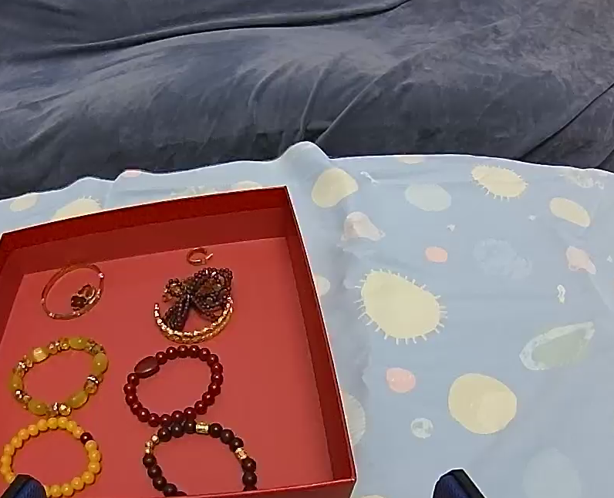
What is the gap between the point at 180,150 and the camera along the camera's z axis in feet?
2.875

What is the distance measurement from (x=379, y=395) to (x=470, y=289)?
127mm

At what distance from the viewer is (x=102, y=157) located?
86.0 cm

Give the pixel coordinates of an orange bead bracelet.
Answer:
(49, 453)

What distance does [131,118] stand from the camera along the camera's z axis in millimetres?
843

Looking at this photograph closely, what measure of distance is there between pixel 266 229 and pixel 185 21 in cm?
96.7

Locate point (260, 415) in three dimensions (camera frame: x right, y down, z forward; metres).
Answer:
(-0.026, 0.097, 0.266)

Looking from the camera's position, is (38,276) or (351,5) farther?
(351,5)

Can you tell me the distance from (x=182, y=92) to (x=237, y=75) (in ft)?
0.357

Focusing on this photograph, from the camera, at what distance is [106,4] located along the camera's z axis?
3.548 feet

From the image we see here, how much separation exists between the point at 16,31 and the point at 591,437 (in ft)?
5.036

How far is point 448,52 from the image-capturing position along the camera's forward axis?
94.9cm

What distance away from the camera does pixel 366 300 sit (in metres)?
0.329

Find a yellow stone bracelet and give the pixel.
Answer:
(59,371)

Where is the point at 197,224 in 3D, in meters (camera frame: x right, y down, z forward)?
(-0.086, -0.021, 0.375)

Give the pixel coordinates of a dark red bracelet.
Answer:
(172, 385)

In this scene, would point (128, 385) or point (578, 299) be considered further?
point (578, 299)

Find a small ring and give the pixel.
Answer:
(200,255)

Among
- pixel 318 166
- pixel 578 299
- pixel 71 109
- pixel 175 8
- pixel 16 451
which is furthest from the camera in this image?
pixel 175 8

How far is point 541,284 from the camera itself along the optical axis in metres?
0.359

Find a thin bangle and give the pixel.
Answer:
(77,290)

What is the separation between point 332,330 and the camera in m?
0.318
